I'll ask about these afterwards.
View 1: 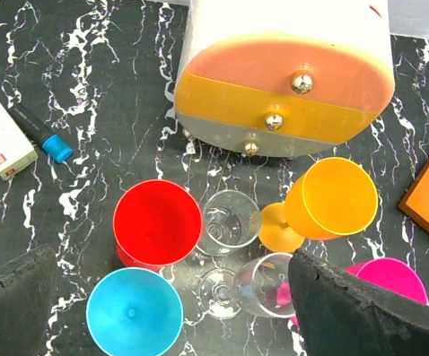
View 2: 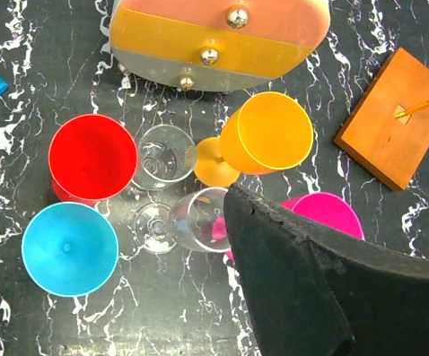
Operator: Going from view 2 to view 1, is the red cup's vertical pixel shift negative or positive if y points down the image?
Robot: Positive
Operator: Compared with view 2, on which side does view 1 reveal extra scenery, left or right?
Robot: Left
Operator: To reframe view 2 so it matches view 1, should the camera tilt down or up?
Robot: Up
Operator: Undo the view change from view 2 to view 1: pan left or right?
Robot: Right
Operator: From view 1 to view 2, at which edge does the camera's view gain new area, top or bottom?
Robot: Bottom
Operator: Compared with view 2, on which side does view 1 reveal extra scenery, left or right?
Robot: Left
